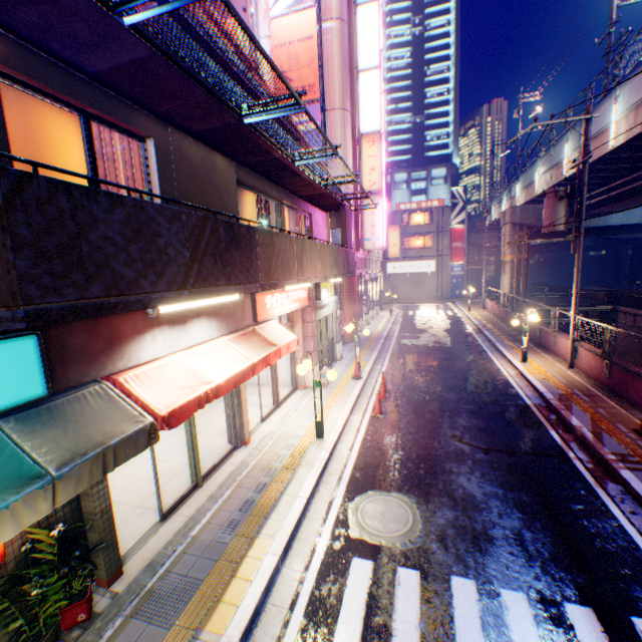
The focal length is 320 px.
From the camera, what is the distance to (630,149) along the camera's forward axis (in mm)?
15320

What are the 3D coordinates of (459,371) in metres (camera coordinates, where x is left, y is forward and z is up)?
(-6.20, 14.33, -2.26)

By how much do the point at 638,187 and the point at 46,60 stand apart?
2571cm

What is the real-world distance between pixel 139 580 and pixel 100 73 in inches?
287

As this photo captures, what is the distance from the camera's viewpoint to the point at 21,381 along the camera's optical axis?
3.36m

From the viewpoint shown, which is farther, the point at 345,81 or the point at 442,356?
the point at 345,81

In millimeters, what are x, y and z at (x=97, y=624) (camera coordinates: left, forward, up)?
(2963, 4262, -4029)

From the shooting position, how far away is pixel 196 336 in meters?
6.11

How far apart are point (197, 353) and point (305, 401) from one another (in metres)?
6.08

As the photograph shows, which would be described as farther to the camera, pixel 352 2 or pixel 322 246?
pixel 352 2

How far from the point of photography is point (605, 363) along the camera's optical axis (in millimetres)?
10961

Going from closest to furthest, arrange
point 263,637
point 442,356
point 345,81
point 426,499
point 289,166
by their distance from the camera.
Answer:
point 263,637 → point 426,499 → point 289,166 → point 442,356 → point 345,81

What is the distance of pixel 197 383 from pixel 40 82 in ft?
14.3

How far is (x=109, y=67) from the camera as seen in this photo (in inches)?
166

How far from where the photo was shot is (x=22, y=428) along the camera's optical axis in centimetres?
326

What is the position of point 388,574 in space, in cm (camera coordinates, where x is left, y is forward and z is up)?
(-106, 502, -396)

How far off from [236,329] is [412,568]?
5.58 m

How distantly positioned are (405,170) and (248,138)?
68.3 metres

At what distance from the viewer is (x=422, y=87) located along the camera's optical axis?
6303 centimetres

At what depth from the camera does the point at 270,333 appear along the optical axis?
847cm

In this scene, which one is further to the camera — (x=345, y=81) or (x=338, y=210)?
(x=345, y=81)

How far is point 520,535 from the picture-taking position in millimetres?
5617

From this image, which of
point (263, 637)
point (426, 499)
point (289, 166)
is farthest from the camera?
point (289, 166)
